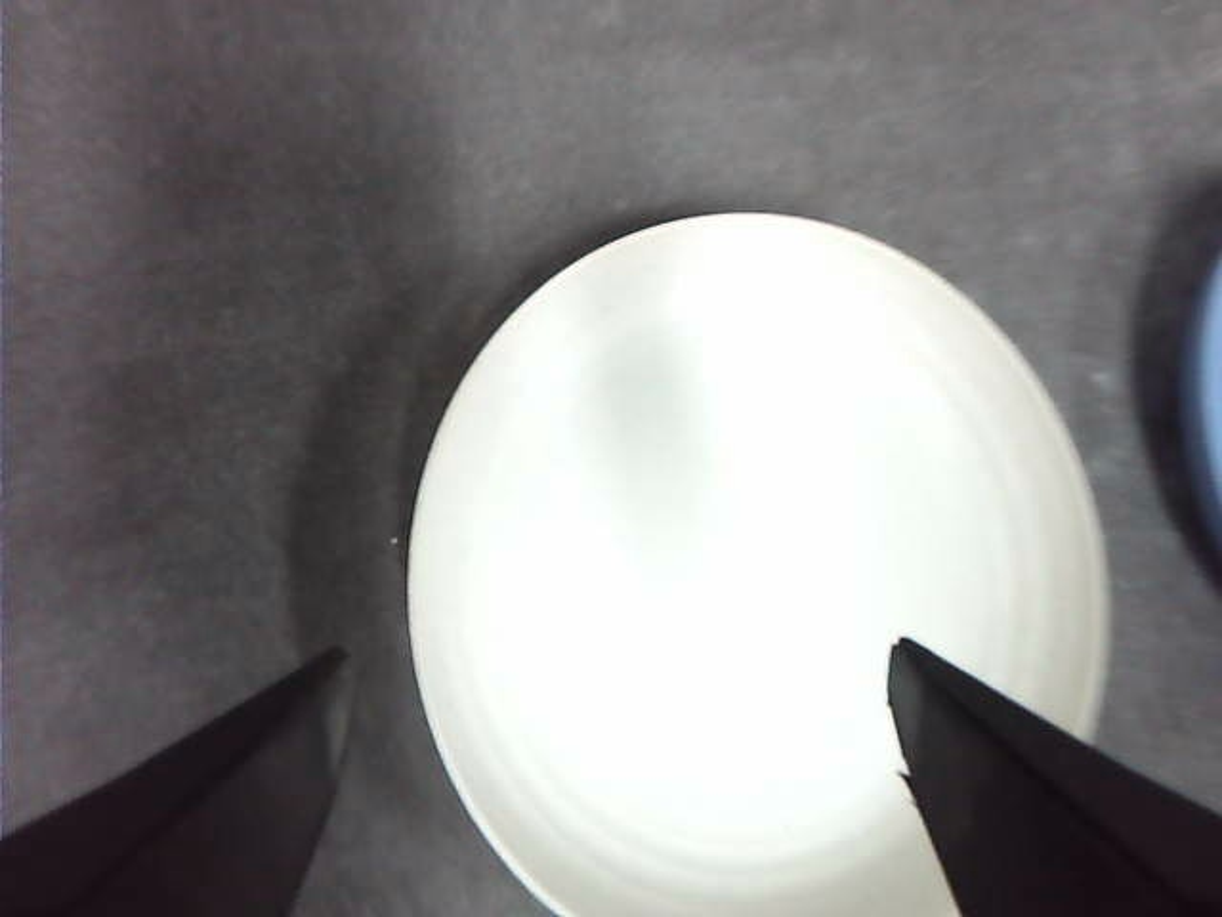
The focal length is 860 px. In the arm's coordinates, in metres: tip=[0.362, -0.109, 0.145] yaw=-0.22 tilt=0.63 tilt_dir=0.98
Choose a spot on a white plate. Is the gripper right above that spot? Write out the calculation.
White plate: at (745, 457)
Spot straight below the gripper: (524, 664)
Error right in the image: about 0.066 m
Error up in the image: about 0.060 m
Image right, in the arm's axes = (cos(yaw), sin(yaw)) = (cos(-0.22), sin(-0.22)) = (0.976, -0.218)
Image up, in the arm's axes = (-sin(yaw), cos(yaw)) = (0.218, 0.976)
Move = error right * image right + error up * image up = 0.066 * (0.976, -0.218) + 0.060 * (0.218, 0.976) = (0.077, 0.044) m
Goal = tip + move = (0.362, -0.109) + (0.077, 0.044) = (0.439, -0.065) m
Length of the move = sqrt(0.077^2 + 0.044^2) = 0.089 m
Lined up (within 0.02 m)? 0.089 >= 0.02, so no
